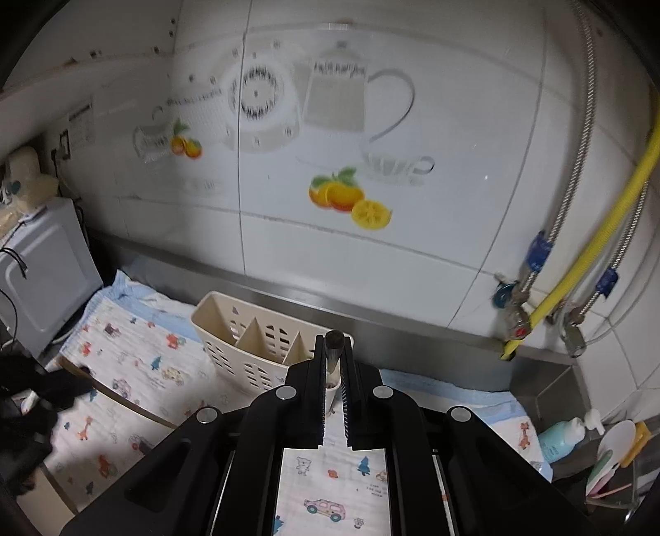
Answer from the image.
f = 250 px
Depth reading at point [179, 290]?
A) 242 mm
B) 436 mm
B
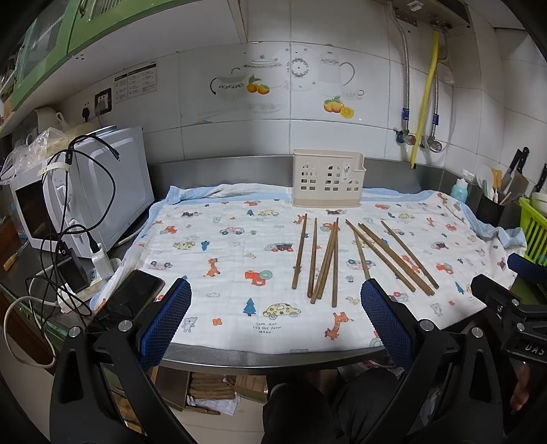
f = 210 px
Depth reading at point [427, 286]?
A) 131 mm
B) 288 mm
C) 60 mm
B
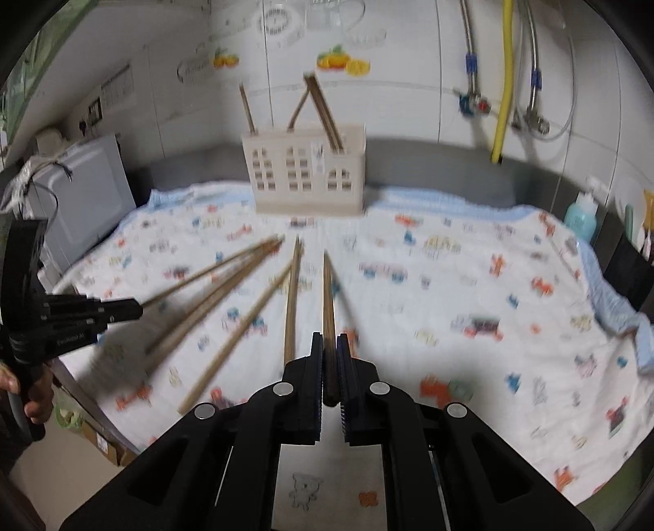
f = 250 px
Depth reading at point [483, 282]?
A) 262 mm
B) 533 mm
A
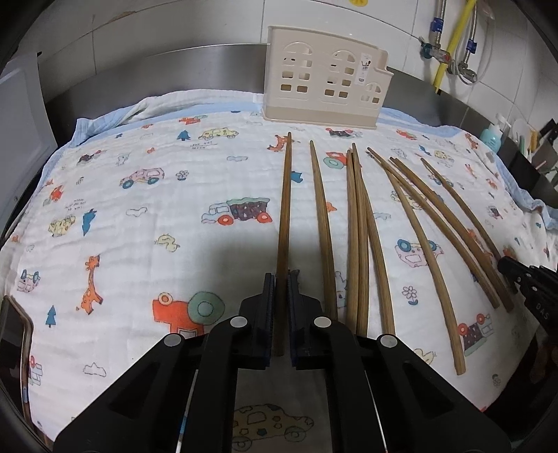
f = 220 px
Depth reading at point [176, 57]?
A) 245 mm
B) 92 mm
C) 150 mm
A
